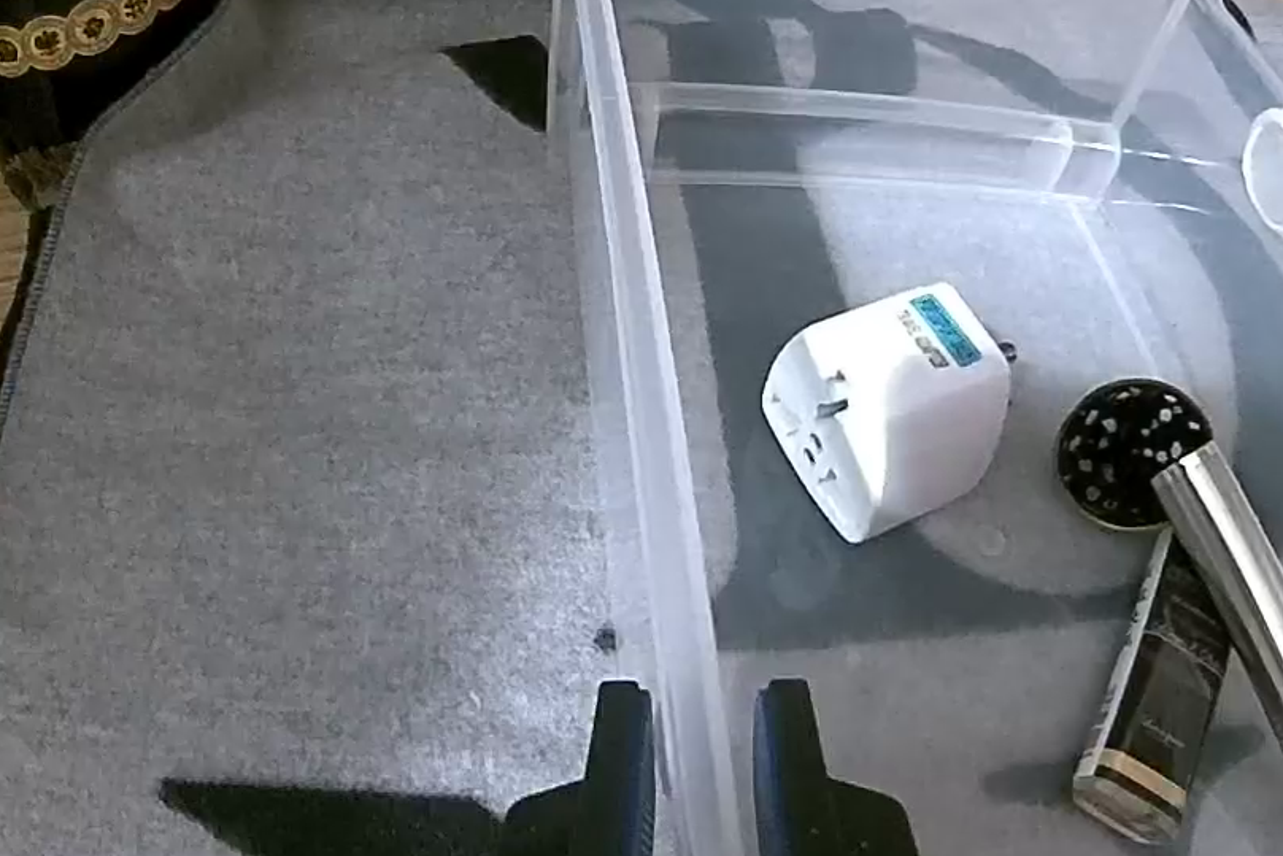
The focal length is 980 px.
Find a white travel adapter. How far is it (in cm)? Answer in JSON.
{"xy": [885, 405], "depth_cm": 15.6}
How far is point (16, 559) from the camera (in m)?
0.155
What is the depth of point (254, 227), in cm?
20.4
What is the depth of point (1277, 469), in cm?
21.6
